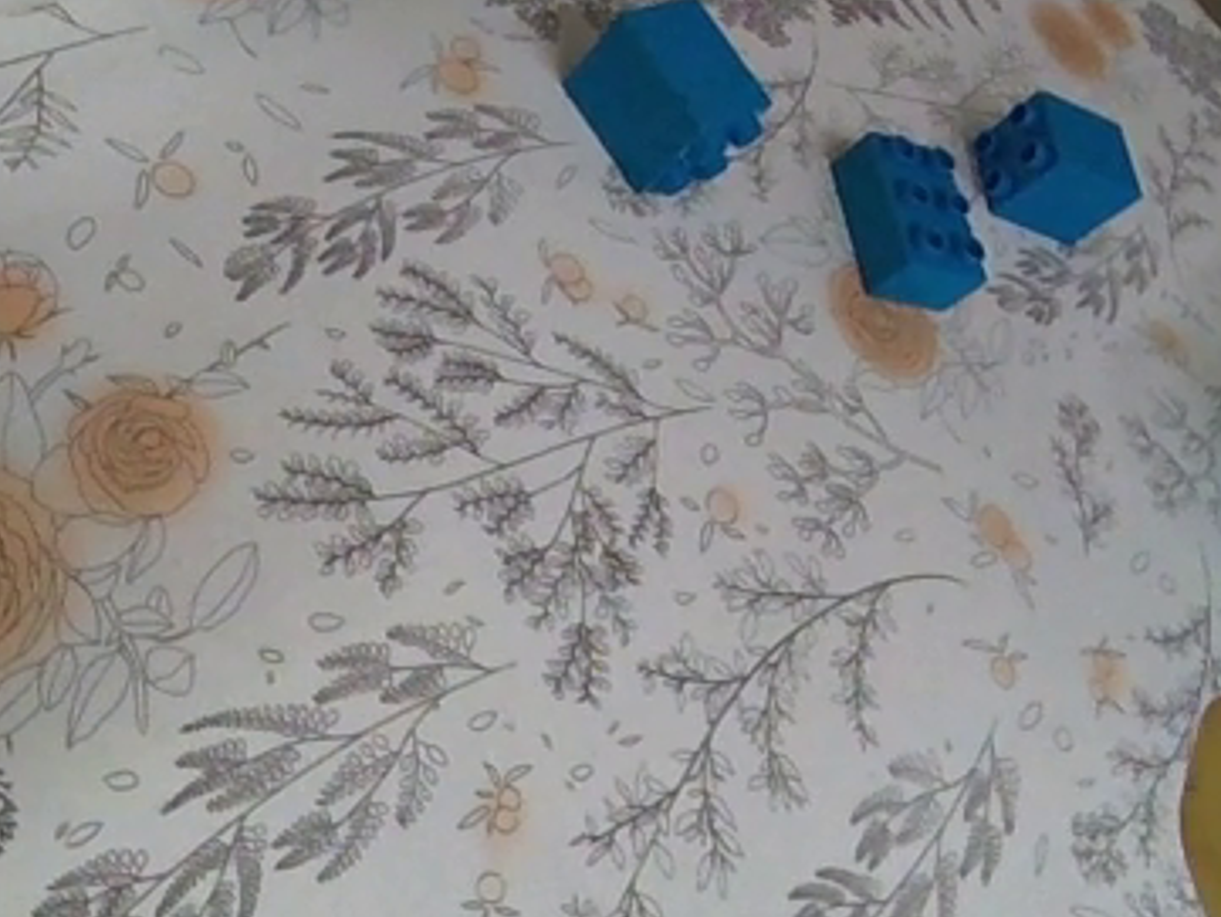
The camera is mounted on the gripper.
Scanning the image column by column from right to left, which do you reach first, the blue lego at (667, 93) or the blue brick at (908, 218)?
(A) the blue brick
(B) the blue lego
A

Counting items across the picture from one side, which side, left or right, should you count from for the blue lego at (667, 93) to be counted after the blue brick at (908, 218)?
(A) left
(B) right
B

